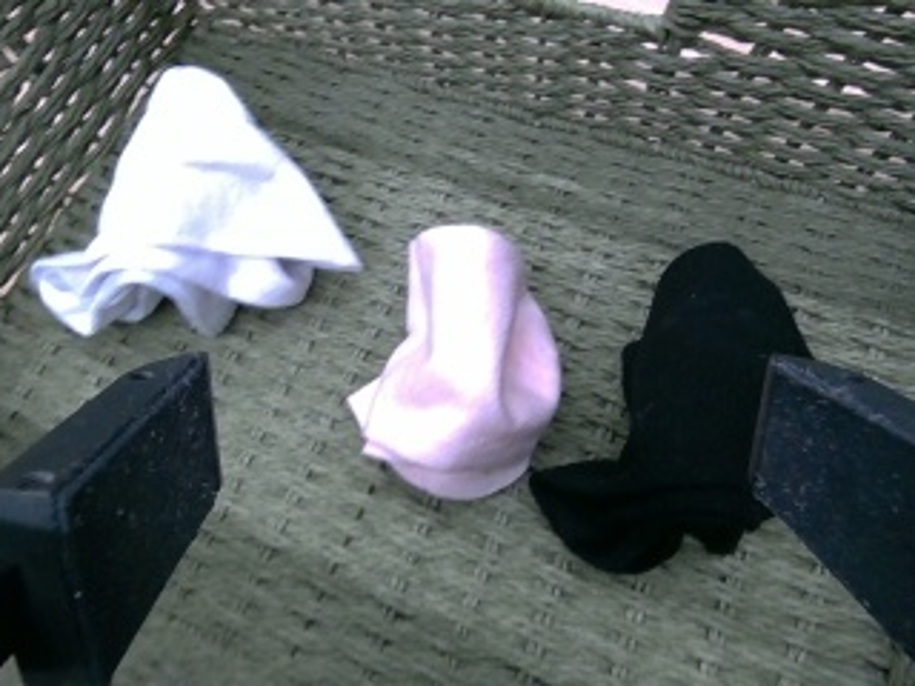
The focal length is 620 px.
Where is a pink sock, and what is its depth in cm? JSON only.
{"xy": [464, 367], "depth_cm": 19.0}
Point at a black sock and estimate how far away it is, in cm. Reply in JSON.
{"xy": [699, 398], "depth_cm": 17.3}
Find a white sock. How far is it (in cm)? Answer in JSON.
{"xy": [198, 207], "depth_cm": 22.0}
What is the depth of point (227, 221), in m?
0.227
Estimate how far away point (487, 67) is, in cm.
26.3
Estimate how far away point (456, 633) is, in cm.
21.5
